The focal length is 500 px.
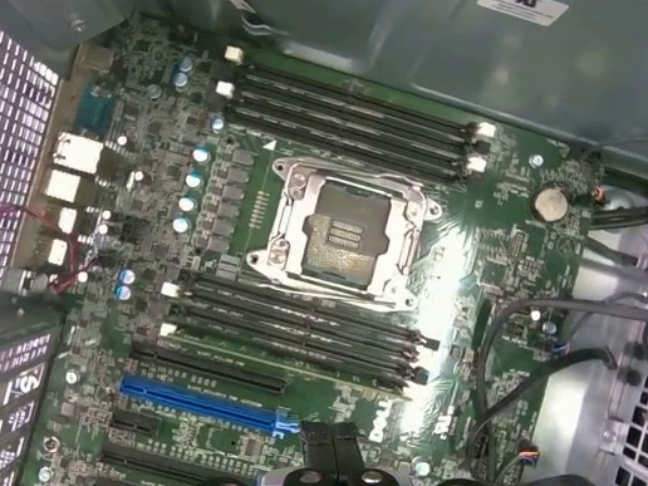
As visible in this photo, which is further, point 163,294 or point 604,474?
point 604,474

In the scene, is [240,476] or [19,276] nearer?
[19,276]

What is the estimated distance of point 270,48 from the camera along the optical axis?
0.959ft

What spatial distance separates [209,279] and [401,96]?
6.16 inches

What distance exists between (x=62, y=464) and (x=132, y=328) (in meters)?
0.089

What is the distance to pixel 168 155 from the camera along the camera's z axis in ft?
0.937

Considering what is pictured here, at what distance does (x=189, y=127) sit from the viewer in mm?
287

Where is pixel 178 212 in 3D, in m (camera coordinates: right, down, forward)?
(-0.084, -0.017, 0.285)

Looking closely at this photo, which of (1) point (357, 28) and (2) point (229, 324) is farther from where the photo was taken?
(2) point (229, 324)

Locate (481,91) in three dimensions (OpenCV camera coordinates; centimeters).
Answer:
(8.6, -8.3, 27.6)

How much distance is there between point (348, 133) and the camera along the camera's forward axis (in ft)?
0.959

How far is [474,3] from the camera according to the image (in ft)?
0.650

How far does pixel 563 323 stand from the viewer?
0.989 ft

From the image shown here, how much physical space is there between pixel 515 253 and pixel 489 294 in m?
0.030

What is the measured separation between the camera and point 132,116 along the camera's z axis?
28.5 centimetres

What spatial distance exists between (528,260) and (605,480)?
0.153m

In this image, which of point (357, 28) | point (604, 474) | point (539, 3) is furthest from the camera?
point (604, 474)

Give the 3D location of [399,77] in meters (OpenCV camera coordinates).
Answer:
(0.043, -0.095, 0.287)

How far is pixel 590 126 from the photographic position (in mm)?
282

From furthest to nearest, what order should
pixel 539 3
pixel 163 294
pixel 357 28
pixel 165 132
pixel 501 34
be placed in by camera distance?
pixel 165 132, pixel 163 294, pixel 357 28, pixel 501 34, pixel 539 3

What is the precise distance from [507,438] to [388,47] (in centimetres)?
23.6

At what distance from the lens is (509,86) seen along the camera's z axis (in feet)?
0.853

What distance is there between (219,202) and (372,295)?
10.4 cm
